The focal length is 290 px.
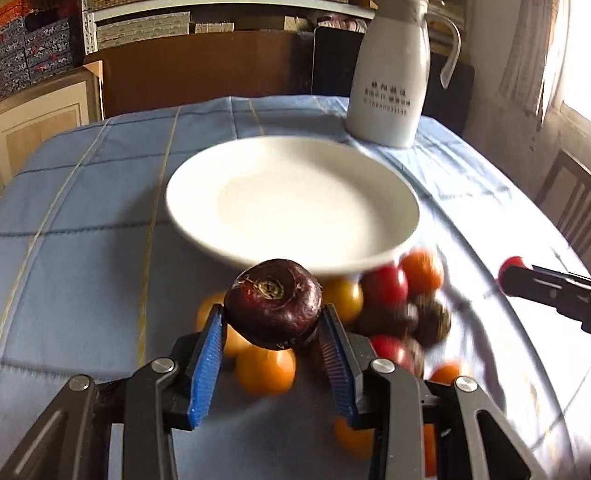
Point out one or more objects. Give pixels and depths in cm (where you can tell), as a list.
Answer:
- wooden chair (577, 210)
- white jug (390, 71): 39.5 cm
- blue checked cloth (67, 233): 24.2 cm
- dark purple round fruit (276, 302): 11.3 cm
- white plate (229, 178): 33.1 cm

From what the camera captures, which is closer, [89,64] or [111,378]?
[111,378]

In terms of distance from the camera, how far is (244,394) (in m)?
0.17

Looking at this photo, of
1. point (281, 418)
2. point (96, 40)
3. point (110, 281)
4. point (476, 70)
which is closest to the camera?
point (281, 418)

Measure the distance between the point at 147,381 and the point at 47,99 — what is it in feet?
4.18

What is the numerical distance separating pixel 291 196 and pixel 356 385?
0.27 m

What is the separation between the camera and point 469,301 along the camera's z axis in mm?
240

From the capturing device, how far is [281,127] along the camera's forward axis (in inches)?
19.24

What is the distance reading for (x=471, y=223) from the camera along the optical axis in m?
0.34

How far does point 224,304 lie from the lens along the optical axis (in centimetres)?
11.4

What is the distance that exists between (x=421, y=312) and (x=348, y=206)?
0.15 m

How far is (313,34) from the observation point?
3.330 ft

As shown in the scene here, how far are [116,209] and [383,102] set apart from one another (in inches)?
17.09

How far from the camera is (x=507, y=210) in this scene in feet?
1.24

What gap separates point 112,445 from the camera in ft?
0.39

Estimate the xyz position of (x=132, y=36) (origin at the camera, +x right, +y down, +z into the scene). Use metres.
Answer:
(-0.626, -0.820, 0.783)

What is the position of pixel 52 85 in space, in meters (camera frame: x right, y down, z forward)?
(-0.941, -0.623, 0.684)

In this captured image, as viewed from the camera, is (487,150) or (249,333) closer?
(249,333)
